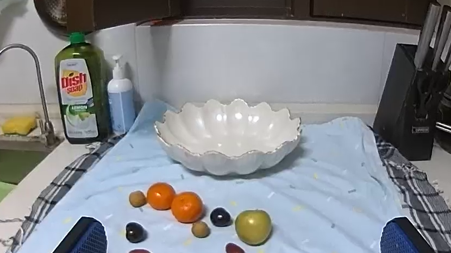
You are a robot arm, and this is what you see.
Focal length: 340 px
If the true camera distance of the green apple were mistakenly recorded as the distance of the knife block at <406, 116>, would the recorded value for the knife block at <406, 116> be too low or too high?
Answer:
too low
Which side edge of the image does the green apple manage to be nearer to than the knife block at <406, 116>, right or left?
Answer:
left
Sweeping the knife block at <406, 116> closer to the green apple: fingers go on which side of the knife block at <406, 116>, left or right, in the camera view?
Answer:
right
